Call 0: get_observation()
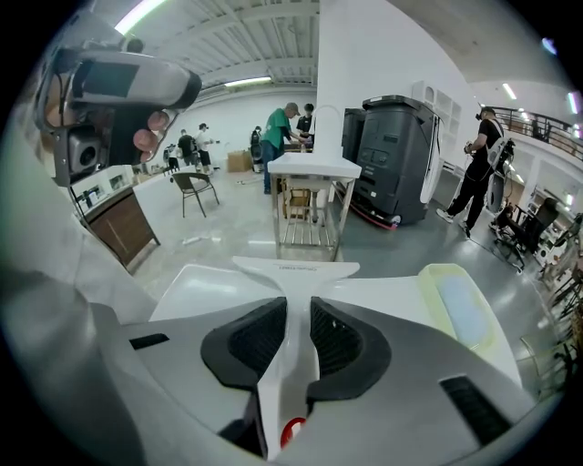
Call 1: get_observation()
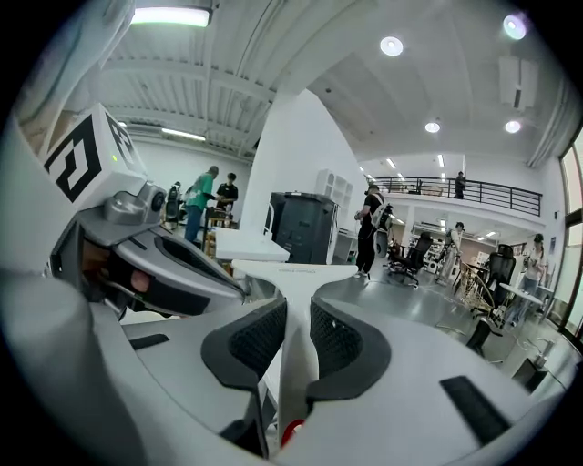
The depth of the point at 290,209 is 1.5 metres.
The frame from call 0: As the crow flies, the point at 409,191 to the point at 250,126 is 4.5 metres.
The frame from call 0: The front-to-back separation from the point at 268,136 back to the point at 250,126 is 1.5 metres.
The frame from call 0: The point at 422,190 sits 0.9 metres from the camera.
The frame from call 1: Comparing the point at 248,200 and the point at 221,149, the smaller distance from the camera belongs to the point at 248,200.
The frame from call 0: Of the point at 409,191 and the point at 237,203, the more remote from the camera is the point at 237,203.
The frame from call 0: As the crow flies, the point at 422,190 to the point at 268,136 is 2.2 metres.
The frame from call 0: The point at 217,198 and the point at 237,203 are 0.4 metres apart.
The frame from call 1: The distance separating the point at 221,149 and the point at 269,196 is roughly 3.6 metres.
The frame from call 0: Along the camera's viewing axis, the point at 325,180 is 0.7 metres out.
